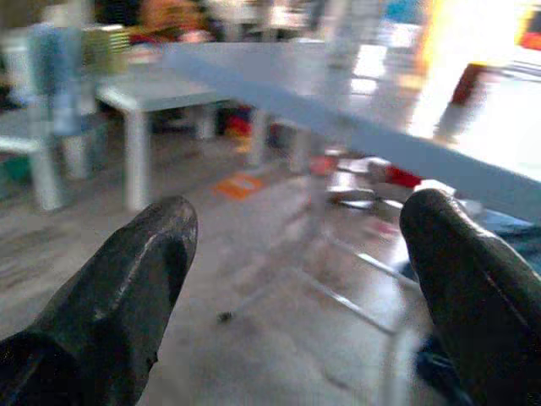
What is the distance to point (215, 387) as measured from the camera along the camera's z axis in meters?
0.856

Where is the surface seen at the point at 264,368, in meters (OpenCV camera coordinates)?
(-0.018, 0.452, 0.912)

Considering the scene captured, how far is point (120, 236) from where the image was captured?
75 millimetres

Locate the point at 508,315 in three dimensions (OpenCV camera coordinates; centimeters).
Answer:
(4.3, 2.1, 6.2)

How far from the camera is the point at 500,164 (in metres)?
0.352

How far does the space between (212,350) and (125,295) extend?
964 mm

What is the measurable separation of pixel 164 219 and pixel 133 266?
0.85 inches

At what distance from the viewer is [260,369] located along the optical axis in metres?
0.909

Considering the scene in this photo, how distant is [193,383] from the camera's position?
0.856m

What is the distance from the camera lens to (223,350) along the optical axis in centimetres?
93.6

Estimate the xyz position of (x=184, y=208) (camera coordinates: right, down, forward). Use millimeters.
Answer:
(-25, 3, 100)

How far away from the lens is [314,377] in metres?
0.915

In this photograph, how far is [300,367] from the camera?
3.054 ft

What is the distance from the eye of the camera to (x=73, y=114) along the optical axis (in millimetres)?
1181

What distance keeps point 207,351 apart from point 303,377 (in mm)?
269

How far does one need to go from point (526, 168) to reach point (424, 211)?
1.118 ft
